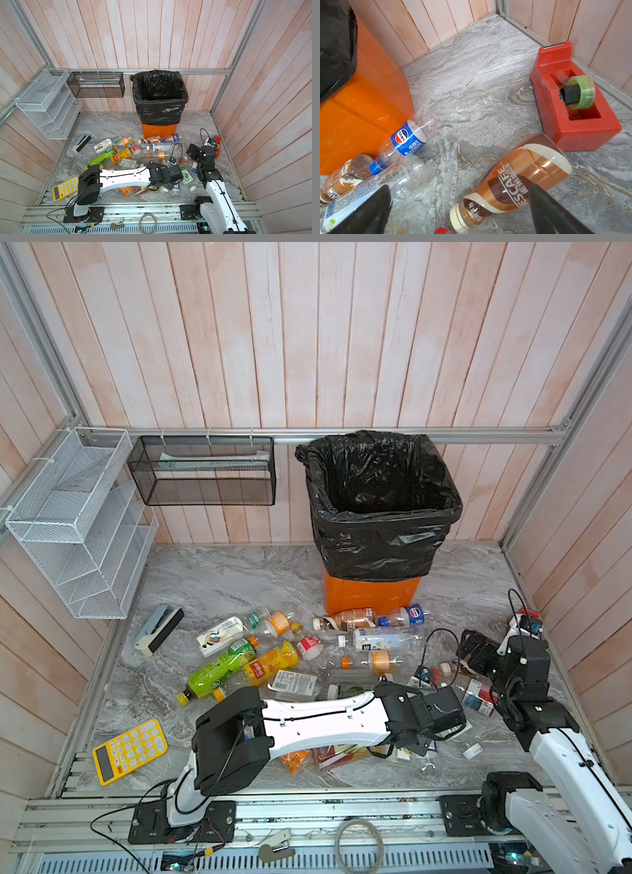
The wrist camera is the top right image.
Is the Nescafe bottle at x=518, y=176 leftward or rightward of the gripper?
right

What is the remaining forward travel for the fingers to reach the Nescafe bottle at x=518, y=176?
~0.051 m

